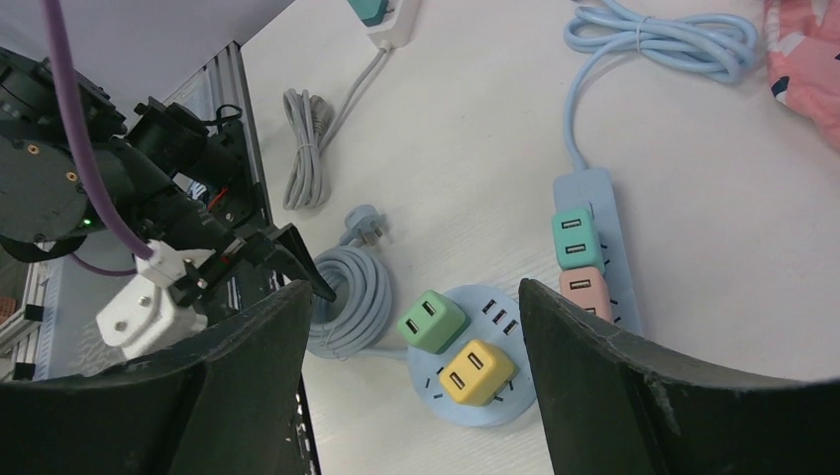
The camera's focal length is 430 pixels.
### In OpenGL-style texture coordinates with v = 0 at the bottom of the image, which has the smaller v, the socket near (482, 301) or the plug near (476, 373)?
The plug.

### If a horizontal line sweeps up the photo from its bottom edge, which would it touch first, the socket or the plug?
The plug.

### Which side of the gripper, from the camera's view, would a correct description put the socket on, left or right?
Right.

